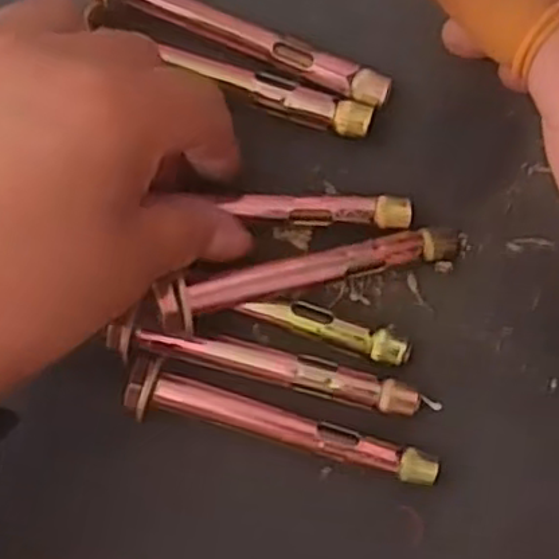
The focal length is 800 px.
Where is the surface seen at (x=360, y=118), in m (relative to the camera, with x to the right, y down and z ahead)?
(0.028, -0.055, 0.280)

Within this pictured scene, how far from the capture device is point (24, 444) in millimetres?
269

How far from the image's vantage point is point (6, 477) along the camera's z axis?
26.7 cm

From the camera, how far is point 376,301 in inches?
10.98

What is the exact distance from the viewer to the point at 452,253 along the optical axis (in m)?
0.279

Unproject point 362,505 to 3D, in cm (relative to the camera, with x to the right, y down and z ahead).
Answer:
(2.8, 7.6, 26.1)

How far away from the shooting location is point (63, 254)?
7.94 inches

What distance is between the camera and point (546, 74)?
0.208 metres

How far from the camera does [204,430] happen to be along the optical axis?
268mm

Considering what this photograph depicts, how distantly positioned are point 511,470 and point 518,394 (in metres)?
0.027

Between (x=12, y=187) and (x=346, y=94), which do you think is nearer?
(x=12, y=187)

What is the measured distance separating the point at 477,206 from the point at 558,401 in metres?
0.075

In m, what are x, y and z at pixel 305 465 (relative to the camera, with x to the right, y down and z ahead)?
(0.009, 0.063, 0.265)

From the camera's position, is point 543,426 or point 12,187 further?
point 543,426

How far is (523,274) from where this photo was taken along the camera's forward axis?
0.278 meters

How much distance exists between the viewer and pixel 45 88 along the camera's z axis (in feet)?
0.663

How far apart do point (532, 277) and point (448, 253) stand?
3.2 centimetres

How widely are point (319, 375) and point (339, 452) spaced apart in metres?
0.026

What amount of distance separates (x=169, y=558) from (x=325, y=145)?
0.151 m
